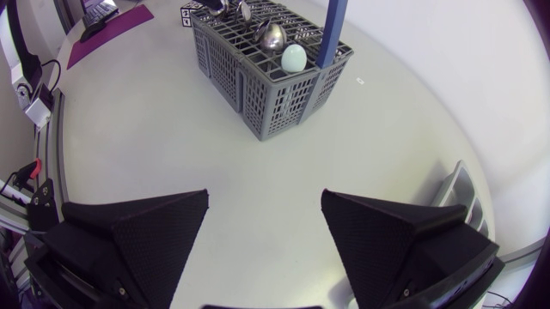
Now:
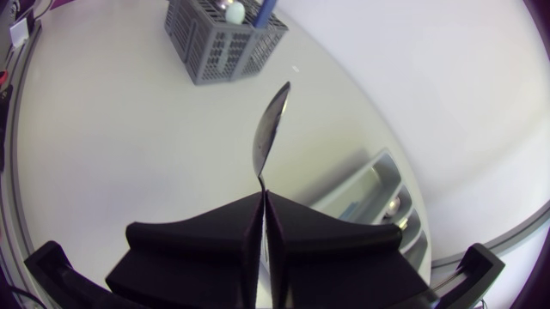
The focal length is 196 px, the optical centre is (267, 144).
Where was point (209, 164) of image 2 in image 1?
[296, 235]
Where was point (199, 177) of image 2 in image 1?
[289, 251]
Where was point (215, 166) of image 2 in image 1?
[303, 236]
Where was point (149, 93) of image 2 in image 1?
[211, 165]
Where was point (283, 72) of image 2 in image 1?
[349, 90]
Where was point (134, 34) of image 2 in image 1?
[168, 85]
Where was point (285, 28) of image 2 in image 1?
[350, 51]
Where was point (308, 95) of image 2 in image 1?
[380, 113]
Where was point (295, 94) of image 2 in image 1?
[368, 117]
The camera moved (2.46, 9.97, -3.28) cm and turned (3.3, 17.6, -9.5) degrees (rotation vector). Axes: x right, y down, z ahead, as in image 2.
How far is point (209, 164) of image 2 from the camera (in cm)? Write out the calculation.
In image 1: (296, 235)
Lens distortion: too large to triangulate
Estimated depth ≈ 24.7 cm
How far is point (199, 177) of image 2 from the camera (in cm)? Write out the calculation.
In image 1: (289, 251)
Lens distortion: too large to triangulate
Estimated depth ≈ 23.3 cm
